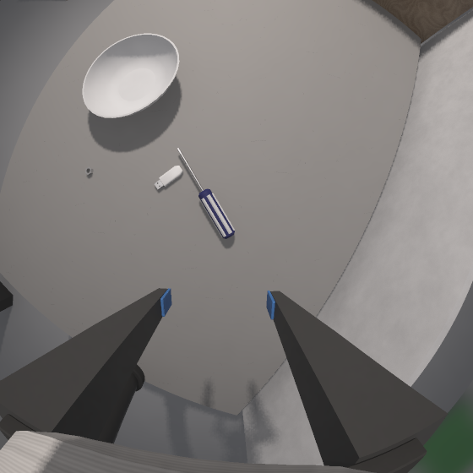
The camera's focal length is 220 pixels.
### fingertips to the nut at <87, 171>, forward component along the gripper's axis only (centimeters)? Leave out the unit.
21.1

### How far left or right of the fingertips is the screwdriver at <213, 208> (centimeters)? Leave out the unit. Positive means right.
-1.7

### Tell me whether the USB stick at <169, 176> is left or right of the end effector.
left

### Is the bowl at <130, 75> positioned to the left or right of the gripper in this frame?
left

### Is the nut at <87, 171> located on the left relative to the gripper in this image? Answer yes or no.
Yes.

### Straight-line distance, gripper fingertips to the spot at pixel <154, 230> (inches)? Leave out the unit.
9.7

